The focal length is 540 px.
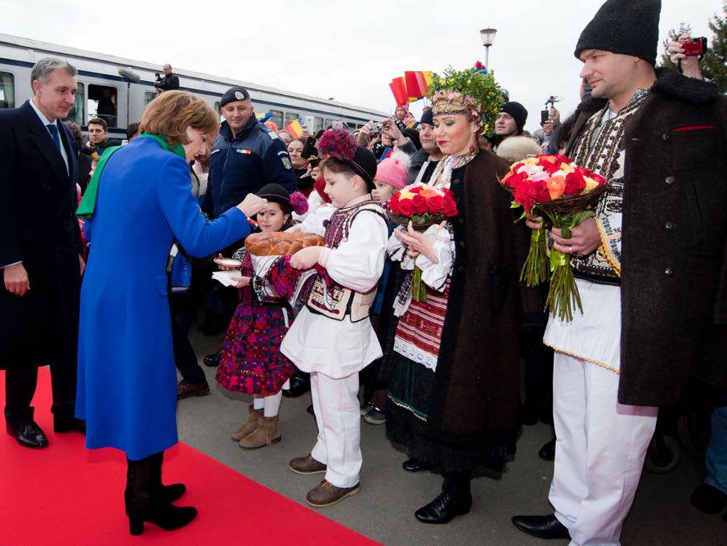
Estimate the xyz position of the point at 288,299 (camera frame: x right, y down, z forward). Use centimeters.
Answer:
(-42, 15, 305)

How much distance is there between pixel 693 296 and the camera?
1.99 m

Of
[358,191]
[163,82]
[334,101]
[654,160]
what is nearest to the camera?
[654,160]

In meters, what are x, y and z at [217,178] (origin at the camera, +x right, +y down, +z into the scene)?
(-1.30, -0.85, 4.82)

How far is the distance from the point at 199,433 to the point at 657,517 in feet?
9.39

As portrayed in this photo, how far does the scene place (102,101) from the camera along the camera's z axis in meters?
12.0

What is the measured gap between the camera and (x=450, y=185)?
2.62 m

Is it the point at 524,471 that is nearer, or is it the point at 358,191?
the point at 358,191

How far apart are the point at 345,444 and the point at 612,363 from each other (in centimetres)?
148

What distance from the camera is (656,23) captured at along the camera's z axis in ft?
7.21

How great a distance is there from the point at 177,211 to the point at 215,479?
169 centimetres

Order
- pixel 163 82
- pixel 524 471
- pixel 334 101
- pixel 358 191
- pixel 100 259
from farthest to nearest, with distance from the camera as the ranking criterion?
pixel 334 101, pixel 163 82, pixel 524 471, pixel 358 191, pixel 100 259

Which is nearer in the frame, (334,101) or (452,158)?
(452,158)

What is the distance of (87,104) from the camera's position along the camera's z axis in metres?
11.6

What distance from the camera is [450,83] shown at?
8.82ft

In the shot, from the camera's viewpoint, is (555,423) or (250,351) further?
(250,351)

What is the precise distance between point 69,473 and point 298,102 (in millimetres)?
14585

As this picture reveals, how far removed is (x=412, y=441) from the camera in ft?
9.13

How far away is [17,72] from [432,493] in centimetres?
1129

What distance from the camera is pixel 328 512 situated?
292 centimetres

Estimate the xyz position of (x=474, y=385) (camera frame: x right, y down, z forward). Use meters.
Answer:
(0.52, 0.52, 2.53)

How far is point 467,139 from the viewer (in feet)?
8.74

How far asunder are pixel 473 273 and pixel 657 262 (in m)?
0.78
